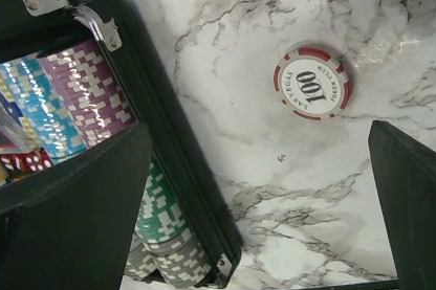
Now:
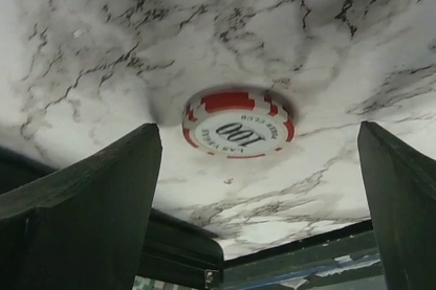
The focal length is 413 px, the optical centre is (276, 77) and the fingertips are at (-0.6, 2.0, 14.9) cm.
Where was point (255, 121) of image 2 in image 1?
[325, 75]
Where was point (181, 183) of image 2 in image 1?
[246, 146]
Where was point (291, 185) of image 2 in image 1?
[327, 186]
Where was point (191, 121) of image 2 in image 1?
[284, 60]
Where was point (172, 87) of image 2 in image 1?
[284, 32]
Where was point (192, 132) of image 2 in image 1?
[281, 71]
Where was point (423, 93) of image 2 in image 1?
out of view
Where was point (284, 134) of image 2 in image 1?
[340, 97]
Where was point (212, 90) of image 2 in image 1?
[307, 43]
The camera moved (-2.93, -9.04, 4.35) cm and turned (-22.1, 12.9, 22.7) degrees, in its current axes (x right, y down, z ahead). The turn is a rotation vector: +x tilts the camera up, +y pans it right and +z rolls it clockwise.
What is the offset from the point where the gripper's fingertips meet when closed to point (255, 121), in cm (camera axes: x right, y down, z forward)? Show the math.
Same point in image 1: (325, 75)
Lens distortion: small
Without the rotation = (325, 75) rotated by (22.1, -12.9, -22.7) degrees = (194, -91)
Disparity in y = -91 - 121 = -212 px
Pixels from centre = -91 - 77 = -168 px
Depth = (focal length * move down - pixels from centre * move ahead) / disparity = (413 * (-9.04) - (-168) * 4.35) / (-212) = (-3733.52 - (-730.8)) / (-212) = -3002.72 / (-212) = 14.2 cm
Right of the camera = (x - centre x) * depth / focal length = (255 - 276) * 14.2 / 413 = -0.7 cm
Down from the camera = (y - centre y) * depth / focal length = (121 - 77) * 14.2 / 413 = 1.5 cm
Offset = (right, down, depth) - fingertips = (-0.7, 1.5, 14.2) - (-0.6, 2.0, 14.9) = (-0.1, -0.5, -0.7) cm
Would the fingertips close on that exact spot? yes
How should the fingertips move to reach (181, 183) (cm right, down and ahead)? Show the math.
Same point in image 1: (246, 146)
Lens distortion: small
Without the rotation = (246, 146) rotated by (22.1, -12.9, -22.7) degrees = (149, 14)
Disparity in y = 14 - 183 = -169 px
Pixels from centre = 14 - 77 = -63 px
Depth = (focal length * move down - pixels from centre * move ahead) / disparity = (413 * (-9.04) - (-63) * 4.35) / (-169) = (-3733.52 - (-274.05)) / (-169) = -3459.47 / (-169) = 20.5 cm
Right of the camera = (x - centre x) * depth / focal length = (181 - 276) * 20.5 / 413 = -4.7 cm
Down from the camera = (y - centre y) * depth / focal length = (183 - 77) * 20.5 / 413 = 5.3 cm
Offset = (right, down, depth) - fingertips = (-4.7, 5.3, 20.5) - (-0.6, 2.0, 14.9) = (-4.1, 3.3, 5.6) cm
Would the fingertips close on that exact spot? no
